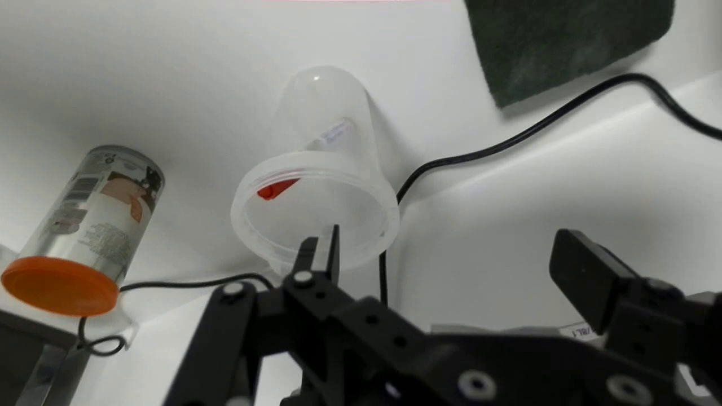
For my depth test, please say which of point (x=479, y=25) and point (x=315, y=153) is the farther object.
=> point (x=479, y=25)
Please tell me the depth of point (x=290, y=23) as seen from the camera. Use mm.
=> approx. 279 mm
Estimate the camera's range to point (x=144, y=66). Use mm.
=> approx. 303 mm
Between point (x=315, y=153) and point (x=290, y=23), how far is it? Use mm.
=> approx. 132 mm
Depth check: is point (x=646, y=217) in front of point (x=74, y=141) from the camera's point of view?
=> yes
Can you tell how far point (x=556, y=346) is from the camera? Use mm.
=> approx. 84 mm
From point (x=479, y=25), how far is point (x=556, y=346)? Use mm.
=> approx. 250 mm
